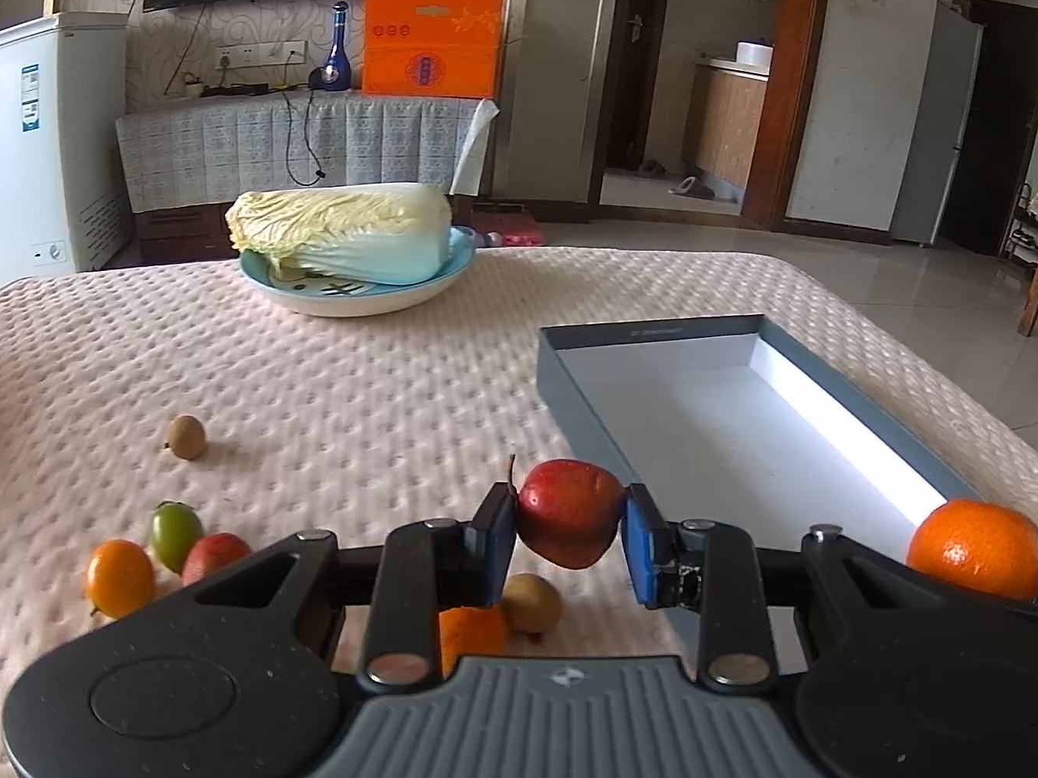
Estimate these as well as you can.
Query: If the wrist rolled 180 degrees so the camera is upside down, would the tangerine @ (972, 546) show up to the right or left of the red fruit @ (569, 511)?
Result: left
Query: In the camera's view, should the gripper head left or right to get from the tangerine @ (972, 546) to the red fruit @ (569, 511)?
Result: left
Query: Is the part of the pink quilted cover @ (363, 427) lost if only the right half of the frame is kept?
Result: yes
